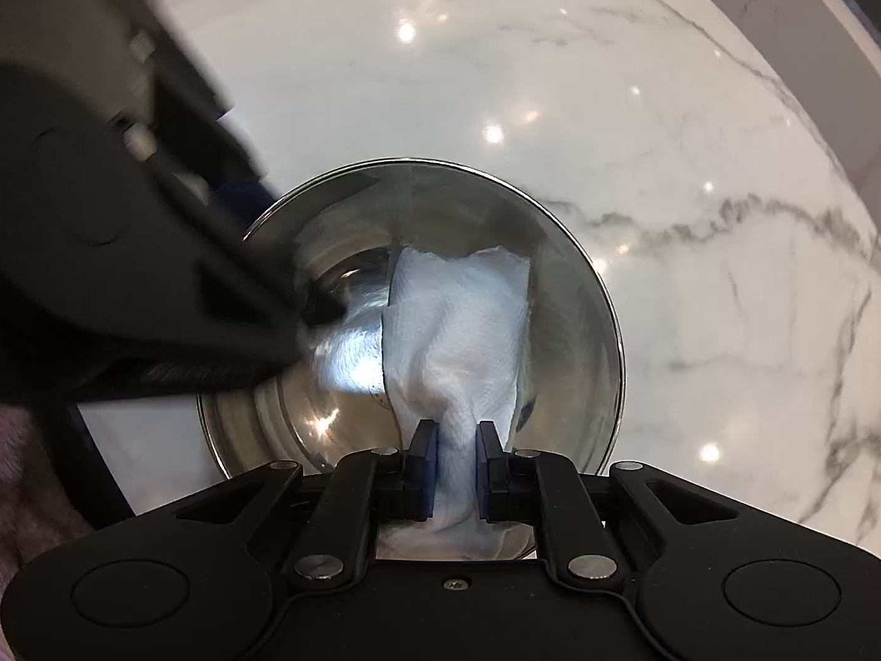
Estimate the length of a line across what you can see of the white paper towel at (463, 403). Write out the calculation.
Actual size ~ 3.9 cm
Edge pixels: (391, 403), (515, 404)
Apparent size = sqrt((515 - 391)**2 + (404 - 403)**2) = 124 px
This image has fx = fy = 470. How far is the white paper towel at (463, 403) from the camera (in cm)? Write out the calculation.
Distance = focal length * actual size / apparent size = 470 * 3.9 / 124 = 14.8 cm
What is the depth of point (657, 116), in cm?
25.6
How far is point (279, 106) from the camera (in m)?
0.206
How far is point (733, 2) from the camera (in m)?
0.874
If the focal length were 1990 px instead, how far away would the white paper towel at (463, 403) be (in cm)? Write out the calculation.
Distance = focal length * actual size / apparent size = 1990 * 3.9 / 124 = 62.6 cm
